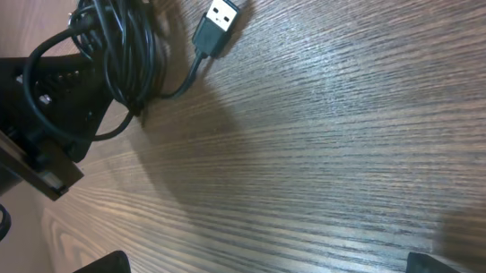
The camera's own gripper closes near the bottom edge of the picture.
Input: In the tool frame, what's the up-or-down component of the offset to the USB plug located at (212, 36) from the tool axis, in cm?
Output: Up by 6.7 cm
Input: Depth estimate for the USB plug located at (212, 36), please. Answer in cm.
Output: 14.9 cm
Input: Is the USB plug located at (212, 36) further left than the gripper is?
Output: Yes
